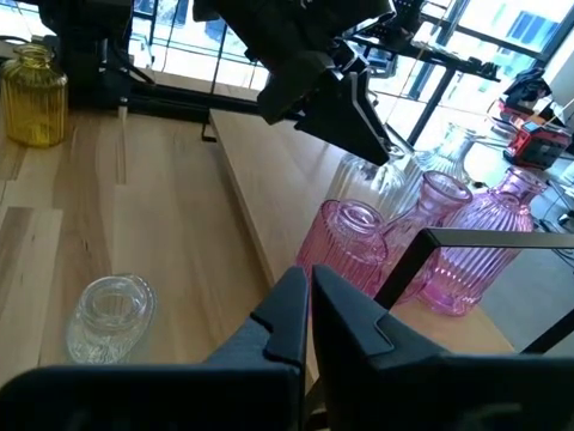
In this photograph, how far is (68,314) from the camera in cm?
27.4

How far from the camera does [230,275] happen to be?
357mm

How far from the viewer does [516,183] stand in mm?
300

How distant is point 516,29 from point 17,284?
4.88 meters

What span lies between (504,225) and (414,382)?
284 mm

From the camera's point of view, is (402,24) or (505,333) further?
(402,24)

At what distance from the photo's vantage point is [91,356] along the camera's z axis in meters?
0.19

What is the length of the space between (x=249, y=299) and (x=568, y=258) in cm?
307.6

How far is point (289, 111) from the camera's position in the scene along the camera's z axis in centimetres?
26.6

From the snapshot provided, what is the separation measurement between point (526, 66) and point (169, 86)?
4635 millimetres

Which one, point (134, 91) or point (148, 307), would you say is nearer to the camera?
point (148, 307)

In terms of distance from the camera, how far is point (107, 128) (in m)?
0.48

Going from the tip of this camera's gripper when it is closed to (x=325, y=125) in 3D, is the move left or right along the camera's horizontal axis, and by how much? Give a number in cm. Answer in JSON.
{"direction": "right", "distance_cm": 2.4}

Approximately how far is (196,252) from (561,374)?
1.145ft

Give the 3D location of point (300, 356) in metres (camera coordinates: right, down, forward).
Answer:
(0.002, 0.022, 0.061)

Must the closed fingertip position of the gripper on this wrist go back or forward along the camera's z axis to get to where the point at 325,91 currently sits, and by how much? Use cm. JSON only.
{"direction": "forward", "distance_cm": 17.9}

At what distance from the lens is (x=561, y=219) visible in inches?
121.95

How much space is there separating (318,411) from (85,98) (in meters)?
0.47

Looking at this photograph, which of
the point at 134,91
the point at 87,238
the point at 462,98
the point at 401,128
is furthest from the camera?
the point at 462,98

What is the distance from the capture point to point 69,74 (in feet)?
1.55

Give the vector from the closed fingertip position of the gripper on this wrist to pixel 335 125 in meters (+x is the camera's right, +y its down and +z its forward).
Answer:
(0.031, -0.089, 0.194)

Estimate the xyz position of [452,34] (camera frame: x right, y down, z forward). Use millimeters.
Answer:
(1585, -1741, 3772)

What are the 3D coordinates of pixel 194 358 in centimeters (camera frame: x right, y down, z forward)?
(-6.8, 10.4, 28.1)

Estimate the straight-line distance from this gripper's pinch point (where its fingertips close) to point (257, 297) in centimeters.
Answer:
24.6

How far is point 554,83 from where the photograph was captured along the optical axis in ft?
14.21

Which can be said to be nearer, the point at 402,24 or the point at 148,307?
the point at 148,307

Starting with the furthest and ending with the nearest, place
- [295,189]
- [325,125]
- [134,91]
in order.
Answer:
[134,91], [295,189], [325,125]
